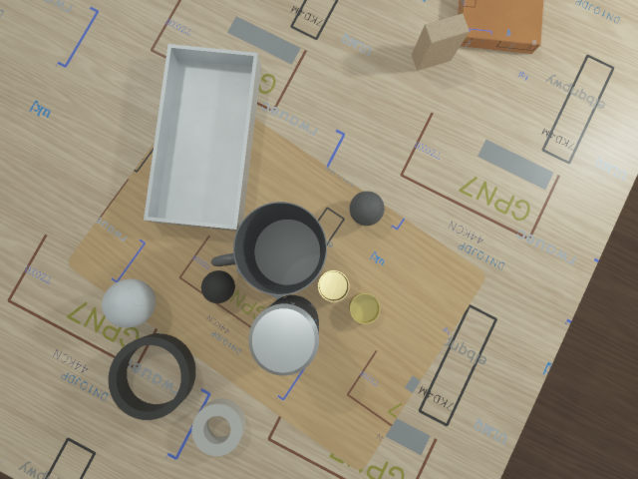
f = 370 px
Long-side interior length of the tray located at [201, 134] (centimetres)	21 cm
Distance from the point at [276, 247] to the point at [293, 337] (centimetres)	15 cm
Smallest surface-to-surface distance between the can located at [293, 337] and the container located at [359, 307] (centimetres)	4 cm
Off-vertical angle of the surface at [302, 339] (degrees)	90 degrees
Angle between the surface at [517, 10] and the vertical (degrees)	90 degrees
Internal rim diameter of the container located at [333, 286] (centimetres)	4 cm
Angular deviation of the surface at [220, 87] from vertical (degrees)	90 degrees
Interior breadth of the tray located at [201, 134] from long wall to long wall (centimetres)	10 cm
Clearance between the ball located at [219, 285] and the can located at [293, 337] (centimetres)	5 cm
